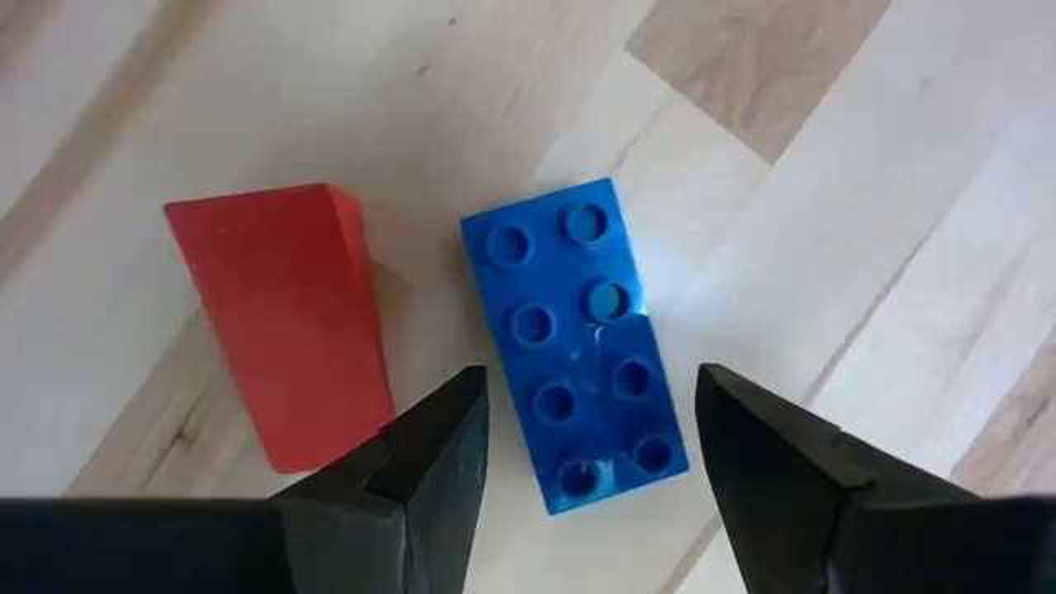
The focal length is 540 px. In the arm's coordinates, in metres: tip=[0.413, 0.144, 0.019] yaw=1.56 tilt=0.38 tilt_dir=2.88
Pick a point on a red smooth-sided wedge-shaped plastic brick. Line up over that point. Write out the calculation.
Red smooth-sided wedge-shaped plastic brick: at (287, 322)
Going straight down, the gripper lands at: (590, 391)
Gap right in the picture ≈ -0.059 m
Gap up in the picture ≈ 0.013 m
Picture right, in the arm's axes = (cos(yaw), sin(yaw)) = (cos(1.56), sin(1.56)) = (0.011, 1.000)
Picture up, in the arm's axes = (-sin(yaw), cos(yaw)) = (-1.000, 0.011)
Move = gap right × picture right + gap up × picture up = -0.059 × (0.011, 1.000) + 0.013 × (-1.000, 0.011) = (-0.014, -0.059) m
New position = tip + move = (0.413, 0.144) + (-0.014, -0.059) = (0.399, 0.085) m
Distance to move = √((-0.014)² + (-0.059)²) = 0.061 m
Lined up to begin with (within 0.02 m)? 0.061 ≥ 0.02, so no
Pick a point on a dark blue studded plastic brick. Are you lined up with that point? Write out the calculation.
Dark blue studded plastic brick: at (575, 345)
Going straight down, the gripper lands at: (590, 391)
Gap right in the picture ≈ -0.003 m
Gap up in the picture ≈ 0.009 m
Picture right, in the arm's axes = (cos(yaw), sin(yaw)) = (cos(1.56), sin(1.56)) = (0.011, 1.000)
Picture up, in the arm's axes = (-sin(yaw), cos(yaw)) = (-1.000, 0.011)
Move = gap right × picture right + gap up × picture up = -0.003 × (0.011, 1.000) + 0.009 × (-1.000, 0.011) = (-0.009, -0.003) m
New position = tip + move = (0.413, 0.144) + (-0.009, -0.003) = (0.404, 0.141) m
Distance to move = √((-0.009)² + (-0.003)²) = 0.009 m
Lined up (within 0.02 m)? 0.009 < 0.02, so yes
